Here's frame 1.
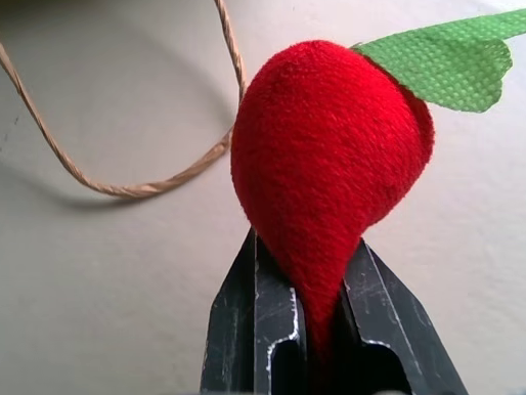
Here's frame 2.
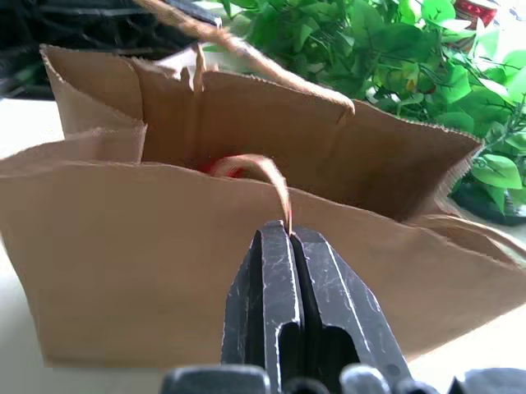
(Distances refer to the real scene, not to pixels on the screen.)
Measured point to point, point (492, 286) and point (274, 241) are 4in apart.
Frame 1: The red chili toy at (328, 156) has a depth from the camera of 3in.
